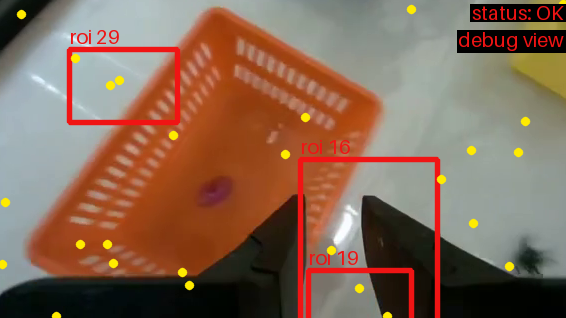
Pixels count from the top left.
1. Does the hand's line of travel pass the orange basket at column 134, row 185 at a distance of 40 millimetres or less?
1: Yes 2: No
2
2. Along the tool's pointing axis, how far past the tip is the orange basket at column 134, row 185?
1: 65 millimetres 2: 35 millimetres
1
